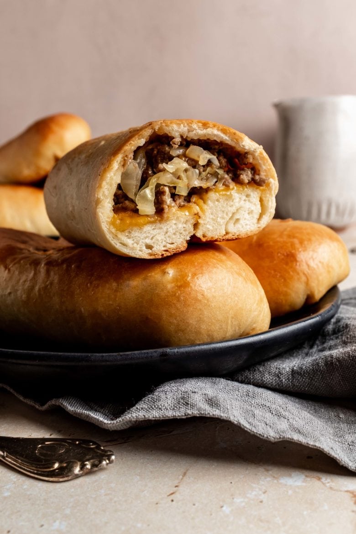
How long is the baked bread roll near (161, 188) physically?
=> Best guess, 9.0 centimeters.
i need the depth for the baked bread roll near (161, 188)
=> Roughly 34.6 centimeters.
